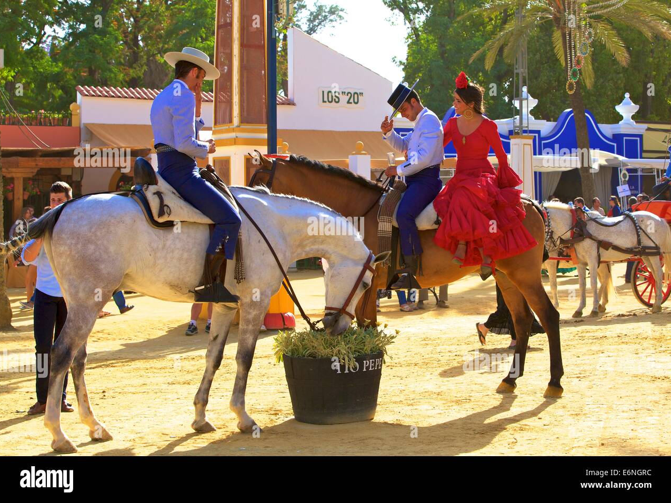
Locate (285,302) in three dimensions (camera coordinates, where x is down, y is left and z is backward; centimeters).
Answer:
(89, 86, -1320)

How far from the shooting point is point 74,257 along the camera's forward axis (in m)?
5.79

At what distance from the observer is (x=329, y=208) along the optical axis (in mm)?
7035

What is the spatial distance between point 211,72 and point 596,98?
130 feet

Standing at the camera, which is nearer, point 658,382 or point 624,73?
point 658,382

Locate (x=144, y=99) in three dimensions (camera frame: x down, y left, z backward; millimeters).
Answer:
(-5569, 6963, -27924)

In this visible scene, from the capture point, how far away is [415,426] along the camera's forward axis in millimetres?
6429

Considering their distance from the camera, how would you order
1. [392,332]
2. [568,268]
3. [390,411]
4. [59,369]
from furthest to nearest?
[568,268]
[392,332]
[390,411]
[59,369]

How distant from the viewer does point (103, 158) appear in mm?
21909

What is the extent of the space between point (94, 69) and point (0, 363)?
2808 cm

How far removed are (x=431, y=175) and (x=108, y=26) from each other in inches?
1241

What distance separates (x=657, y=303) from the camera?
46.0 feet

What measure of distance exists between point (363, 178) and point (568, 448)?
351cm

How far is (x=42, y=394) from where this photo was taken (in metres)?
7.40

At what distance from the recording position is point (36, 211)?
25.5 m

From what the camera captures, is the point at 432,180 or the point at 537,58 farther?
the point at 537,58

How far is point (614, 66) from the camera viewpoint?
41495 millimetres

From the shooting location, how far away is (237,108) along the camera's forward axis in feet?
44.3

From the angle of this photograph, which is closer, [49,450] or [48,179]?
[49,450]

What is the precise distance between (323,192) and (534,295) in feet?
8.07

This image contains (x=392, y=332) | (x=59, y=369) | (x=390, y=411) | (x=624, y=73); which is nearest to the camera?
(x=59, y=369)

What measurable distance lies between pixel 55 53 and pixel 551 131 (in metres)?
23.0

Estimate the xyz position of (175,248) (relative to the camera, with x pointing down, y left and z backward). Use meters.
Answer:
(-0.03, 1.28, -6.12)
